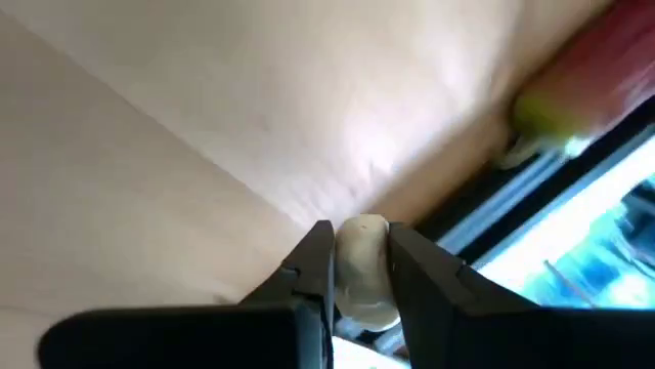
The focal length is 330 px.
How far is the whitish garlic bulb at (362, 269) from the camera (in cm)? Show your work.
Actual size ≈ 3.5 cm
Edges: (356, 217), (369, 330)
Apparent size = √((369 - 356)² + (330 - 217)²) = 114 px
Distance = focal length × actual size / apparent size = 330 × 3.5 / 114 = 10.1 cm
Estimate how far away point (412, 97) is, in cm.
14.2
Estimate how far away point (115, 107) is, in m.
0.100
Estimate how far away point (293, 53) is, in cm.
11.1
